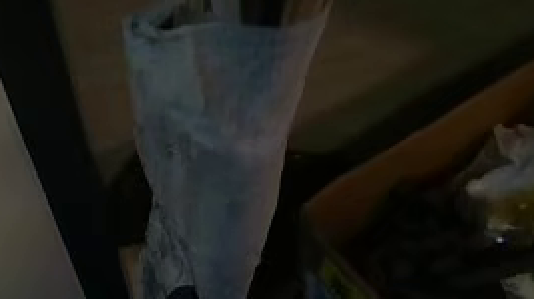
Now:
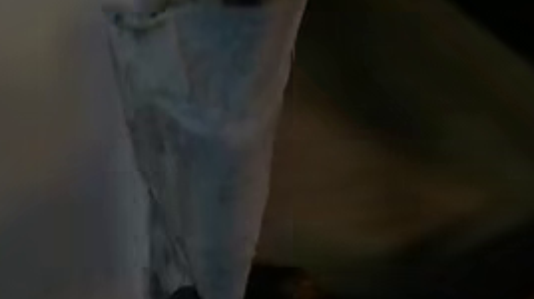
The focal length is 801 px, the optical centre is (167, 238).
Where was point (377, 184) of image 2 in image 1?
[316, 46]
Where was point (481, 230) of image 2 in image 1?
[415, 79]
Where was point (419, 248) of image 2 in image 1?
[356, 100]
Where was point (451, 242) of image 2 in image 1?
[386, 93]
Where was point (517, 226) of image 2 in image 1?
[450, 73]
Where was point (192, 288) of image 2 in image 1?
on the gripper
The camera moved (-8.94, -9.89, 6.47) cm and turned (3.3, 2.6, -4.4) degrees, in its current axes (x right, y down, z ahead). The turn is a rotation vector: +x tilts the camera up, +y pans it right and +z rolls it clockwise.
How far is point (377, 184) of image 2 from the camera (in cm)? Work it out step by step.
Match in image 1: (316, 46)
Lens distortion: small
Without the rotation = (316, 46) rotated by (-3.3, -2.6, 4.4) degrees = (289, 106)
Shift in x = 289 - 377 = -88 px
Pixels from centre = 289 - 167 = 122 px
Depth = (focal length * move right - pixels from centre * move ahead) / shift = (801 * (-8.94) - 122 * 6.47) / (-88) = (-7160.94 - 789.34) / (-88) = -7950.28 / (-88) = 90.3 cm
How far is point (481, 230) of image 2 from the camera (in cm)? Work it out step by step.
Match in image 1: (415, 79)
Lens distortion: small
Without the rotation = (415, 79) rotated by (-3.3, -2.6, 4.4) degrees = (383, 146)
Shift in x = 383 - 481 = -98 px
Pixels from centre = 383 - 167 = 216 px
Depth = (focal length * move right - pixels from centre * move ahead) / shift = (801 * (-8.94) - 216 * 6.47) / (-98) = (-7160.94 - 1397.52) / (-98) = -8558.46 / (-98) = 87.3 cm
